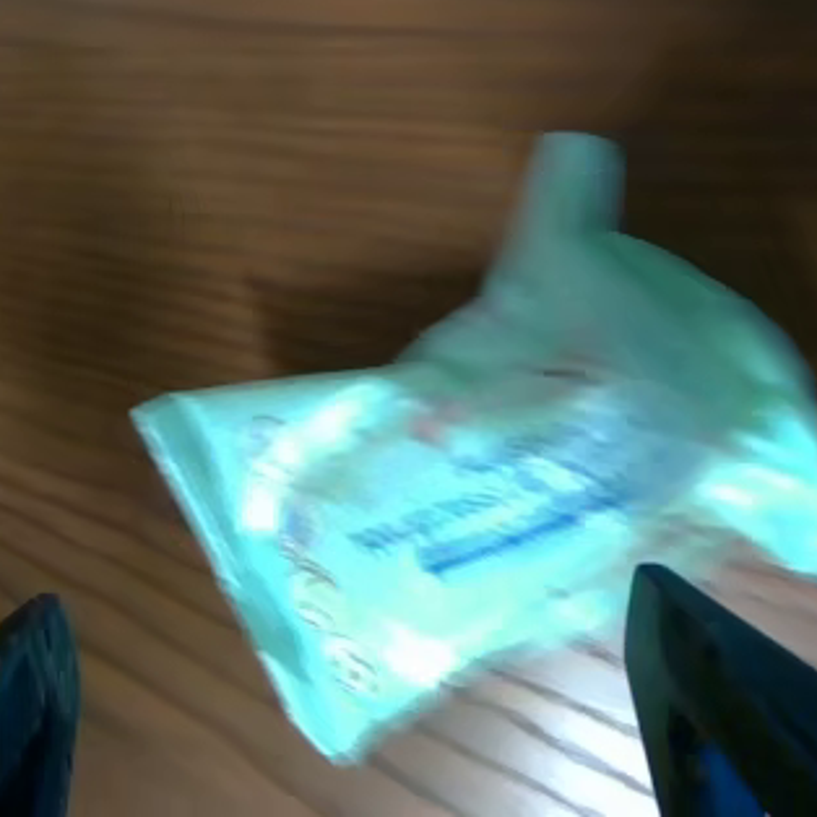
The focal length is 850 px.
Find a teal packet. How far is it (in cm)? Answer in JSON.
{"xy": [430, 500], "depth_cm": 14.1}
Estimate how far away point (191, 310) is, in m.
0.22
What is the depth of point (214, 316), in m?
0.21
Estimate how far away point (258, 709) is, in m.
0.21
